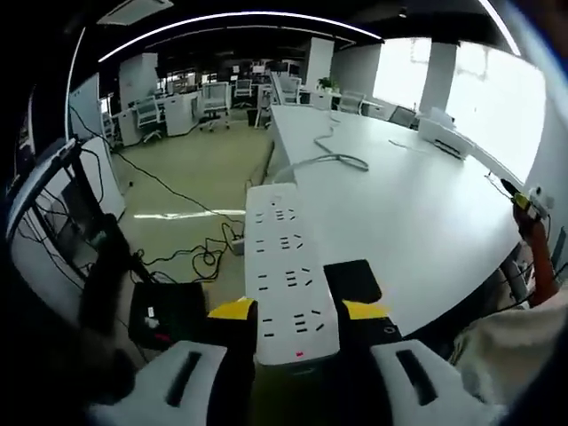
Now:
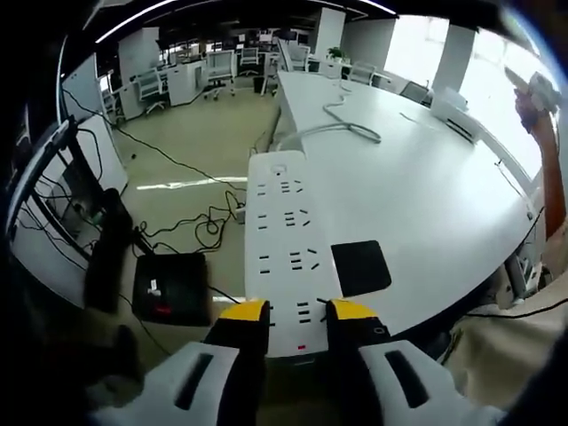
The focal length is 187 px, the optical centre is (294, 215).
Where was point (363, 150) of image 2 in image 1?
[352, 178]
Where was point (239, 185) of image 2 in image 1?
[235, 217]
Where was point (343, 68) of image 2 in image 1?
[333, 98]
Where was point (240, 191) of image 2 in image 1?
[237, 223]
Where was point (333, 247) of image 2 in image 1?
[325, 266]
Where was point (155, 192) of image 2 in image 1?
[152, 221]
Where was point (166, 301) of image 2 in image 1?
[163, 328]
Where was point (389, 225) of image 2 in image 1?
[377, 245]
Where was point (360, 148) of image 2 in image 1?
[350, 177]
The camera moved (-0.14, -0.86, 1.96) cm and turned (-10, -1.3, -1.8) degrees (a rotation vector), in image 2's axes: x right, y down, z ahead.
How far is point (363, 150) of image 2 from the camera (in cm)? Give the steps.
In image 1: (352, 178)
Lens distortion: too large to triangulate
Depth ≈ 29.7 cm
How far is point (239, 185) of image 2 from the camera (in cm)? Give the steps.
In image 1: (235, 217)
Lens distortion: small
With the camera's turn undone = (235, 217) rotated by (10, 1.3, 1.8) degrees = (239, 182)
Parallax in y = 182 − 185 = -3 px, too small to triangulate
Depth ≈ 125.1 cm
